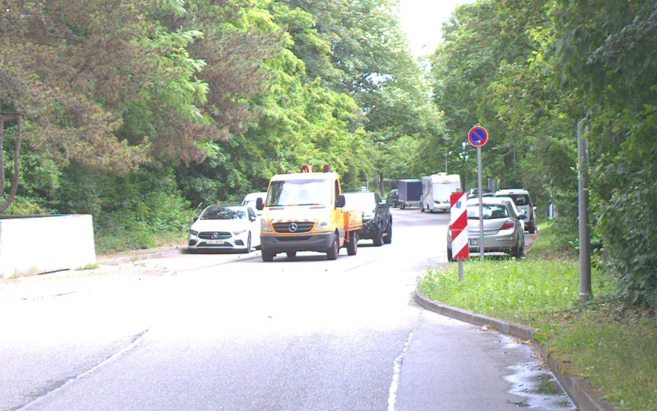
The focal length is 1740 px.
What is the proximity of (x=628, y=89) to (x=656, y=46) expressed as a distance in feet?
8.32

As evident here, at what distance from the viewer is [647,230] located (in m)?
18.9

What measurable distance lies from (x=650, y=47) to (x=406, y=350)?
6295 mm

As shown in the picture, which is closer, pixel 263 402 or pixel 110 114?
pixel 263 402

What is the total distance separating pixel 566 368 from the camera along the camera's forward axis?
48.5ft

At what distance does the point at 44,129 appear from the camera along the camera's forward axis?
35981 mm

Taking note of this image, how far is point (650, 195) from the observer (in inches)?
701

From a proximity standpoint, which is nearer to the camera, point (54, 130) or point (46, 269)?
point (46, 269)

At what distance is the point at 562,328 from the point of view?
59.3 feet

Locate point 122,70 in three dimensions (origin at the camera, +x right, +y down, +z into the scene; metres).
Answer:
(-4.47, -2.90, 37.69)

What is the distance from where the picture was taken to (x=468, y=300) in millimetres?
23038

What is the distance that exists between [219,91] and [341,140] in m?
25.5

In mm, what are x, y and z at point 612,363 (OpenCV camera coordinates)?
(2317, 1277, 14162)

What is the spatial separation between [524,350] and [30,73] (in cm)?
1959

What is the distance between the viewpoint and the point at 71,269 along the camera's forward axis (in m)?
33.4

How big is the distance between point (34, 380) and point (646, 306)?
7.51 metres

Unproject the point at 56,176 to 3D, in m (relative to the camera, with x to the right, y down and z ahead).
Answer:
(-6.74, -0.72, 42.96)

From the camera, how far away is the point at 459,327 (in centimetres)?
2032

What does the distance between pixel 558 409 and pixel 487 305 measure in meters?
9.50

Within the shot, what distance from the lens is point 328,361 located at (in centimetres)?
1619

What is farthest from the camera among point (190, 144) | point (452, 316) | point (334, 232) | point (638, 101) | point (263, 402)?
point (190, 144)

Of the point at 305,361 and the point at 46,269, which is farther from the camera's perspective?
the point at 46,269

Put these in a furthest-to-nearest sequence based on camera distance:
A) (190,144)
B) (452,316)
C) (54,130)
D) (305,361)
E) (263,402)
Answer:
(190,144)
(54,130)
(452,316)
(305,361)
(263,402)
